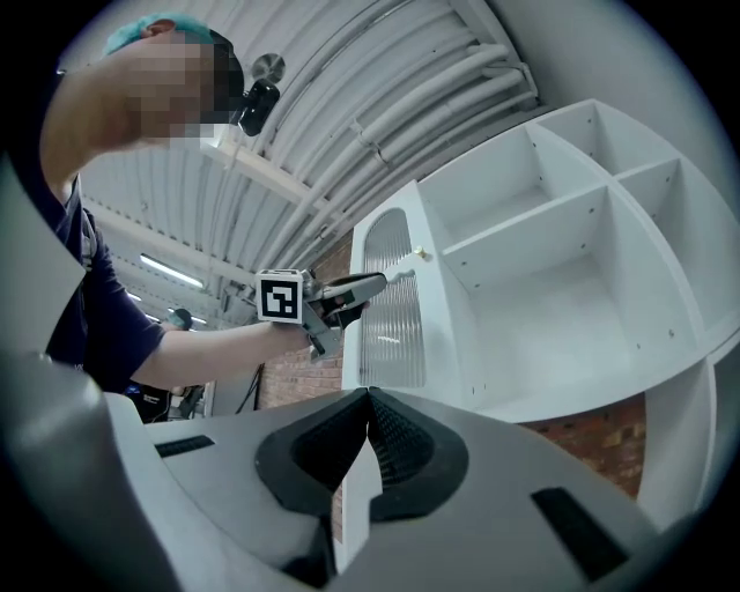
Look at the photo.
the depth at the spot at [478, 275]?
0.412 meters
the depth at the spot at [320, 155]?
1.159 meters
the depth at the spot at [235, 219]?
1.657 meters
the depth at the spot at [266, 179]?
1.134 meters
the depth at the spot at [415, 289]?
0.378 meters
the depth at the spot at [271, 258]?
1.717 meters
